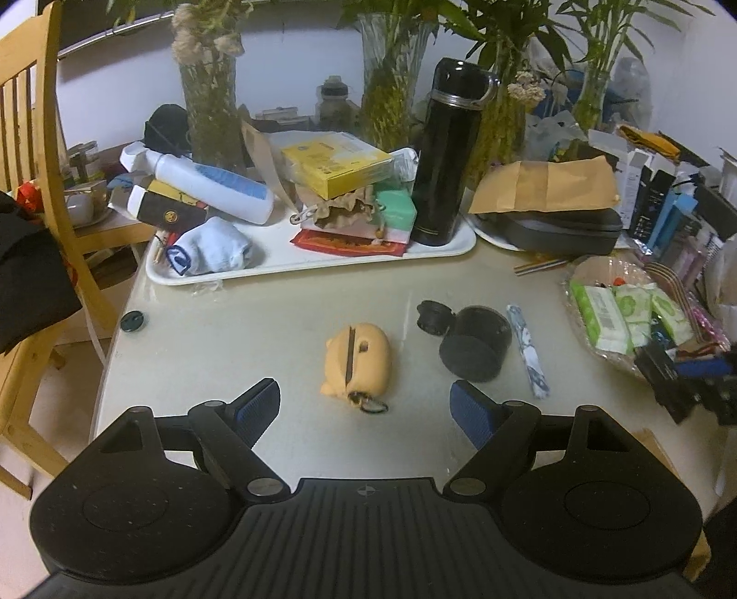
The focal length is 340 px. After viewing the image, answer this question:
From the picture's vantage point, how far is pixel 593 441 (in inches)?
2.86

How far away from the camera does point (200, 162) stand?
424mm

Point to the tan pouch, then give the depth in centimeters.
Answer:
(356,362), 25.7 centimeters

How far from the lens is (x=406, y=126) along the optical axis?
0.44 metres

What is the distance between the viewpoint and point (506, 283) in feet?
1.33

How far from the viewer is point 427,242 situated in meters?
0.44

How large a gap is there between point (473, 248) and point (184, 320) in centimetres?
37.6

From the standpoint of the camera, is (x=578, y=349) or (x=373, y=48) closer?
(x=578, y=349)

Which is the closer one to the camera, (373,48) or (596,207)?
(596,207)

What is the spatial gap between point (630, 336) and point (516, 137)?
40.4 cm

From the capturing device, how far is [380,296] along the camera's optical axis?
371mm

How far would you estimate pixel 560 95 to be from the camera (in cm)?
80.6

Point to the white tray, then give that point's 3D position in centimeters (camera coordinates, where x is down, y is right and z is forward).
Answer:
(277, 267), at (-4.3, -9.7, 36.3)

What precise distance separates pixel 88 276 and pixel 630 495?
76.3 centimetres

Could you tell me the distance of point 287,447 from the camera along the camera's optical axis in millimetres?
244

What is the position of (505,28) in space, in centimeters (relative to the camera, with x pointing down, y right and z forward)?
(-45.8, 23.0, 38.7)

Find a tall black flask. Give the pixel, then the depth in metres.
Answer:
[449,157], 0.362 metres

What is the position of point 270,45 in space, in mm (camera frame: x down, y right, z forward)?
(-716, -262, 707)

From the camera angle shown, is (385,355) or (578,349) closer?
(385,355)

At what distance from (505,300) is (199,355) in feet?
1.11
